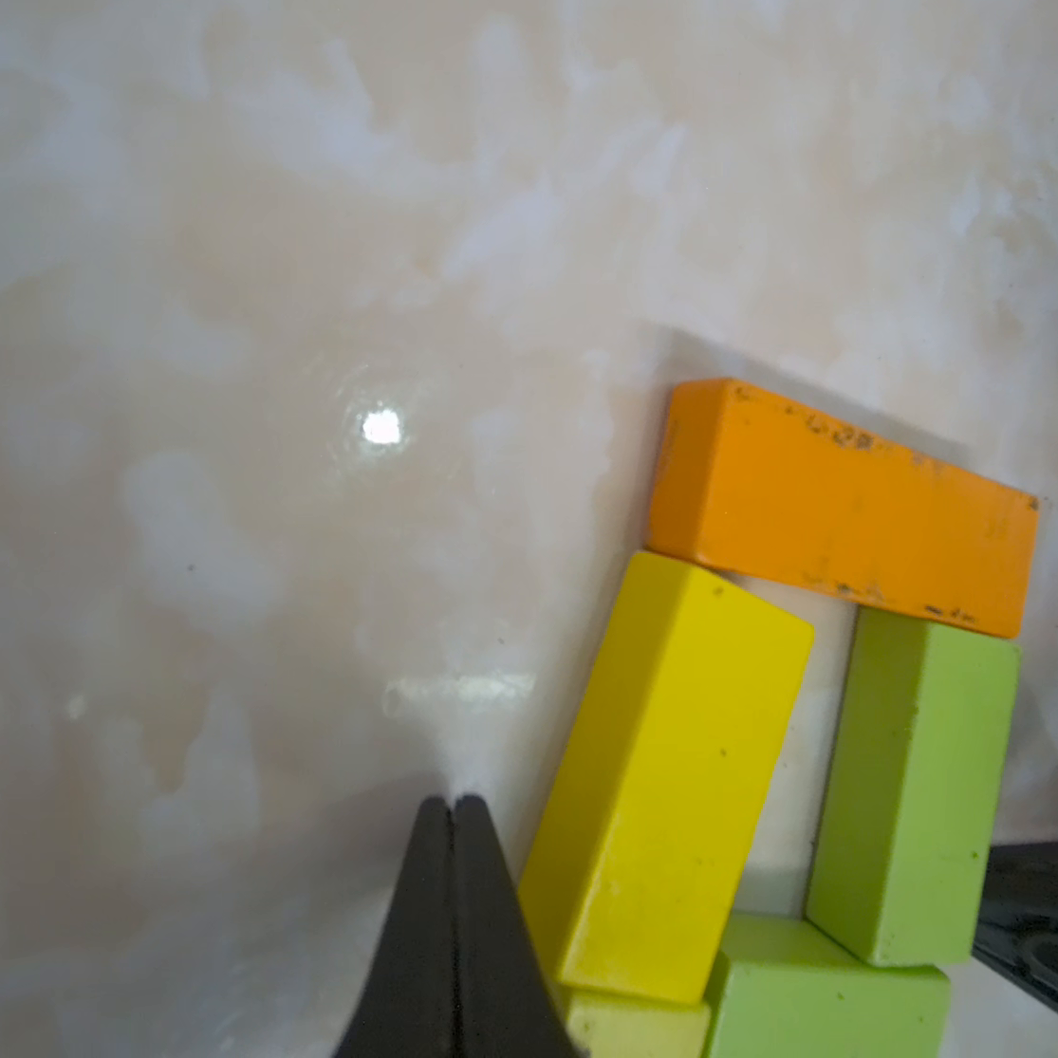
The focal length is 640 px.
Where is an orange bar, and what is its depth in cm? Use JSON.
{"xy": [790, 498], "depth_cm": 10.6}
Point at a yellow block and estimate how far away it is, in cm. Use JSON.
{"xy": [658, 794], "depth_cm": 9.6}
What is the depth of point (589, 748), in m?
0.10
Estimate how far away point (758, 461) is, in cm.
10.3
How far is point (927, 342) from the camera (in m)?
0.14
